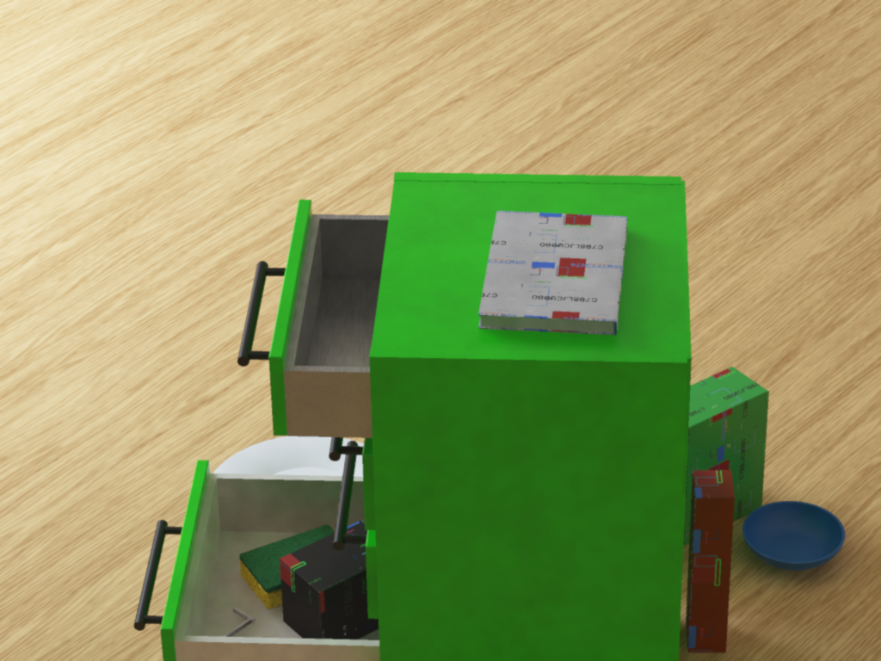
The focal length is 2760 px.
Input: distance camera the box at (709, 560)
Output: ~2.73 meters.
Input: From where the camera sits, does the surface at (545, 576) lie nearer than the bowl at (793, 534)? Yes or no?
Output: Yes.
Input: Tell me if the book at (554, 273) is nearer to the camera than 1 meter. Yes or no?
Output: No.
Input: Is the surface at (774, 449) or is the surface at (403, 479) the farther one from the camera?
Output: The surface at (774, 449).
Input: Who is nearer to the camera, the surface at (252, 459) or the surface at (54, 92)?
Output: The surface at (252, 459).
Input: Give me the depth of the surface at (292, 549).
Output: ~2.71 meters.
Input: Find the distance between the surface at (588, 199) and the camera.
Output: ~2.53 meters.
